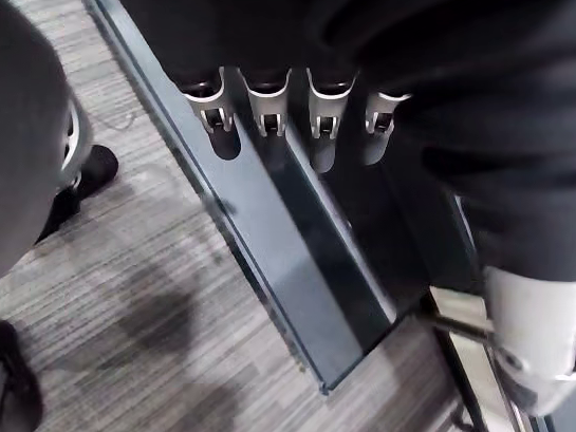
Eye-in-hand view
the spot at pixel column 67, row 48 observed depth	592mm
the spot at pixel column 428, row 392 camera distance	822mm
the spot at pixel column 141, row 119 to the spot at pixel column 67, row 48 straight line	153mm
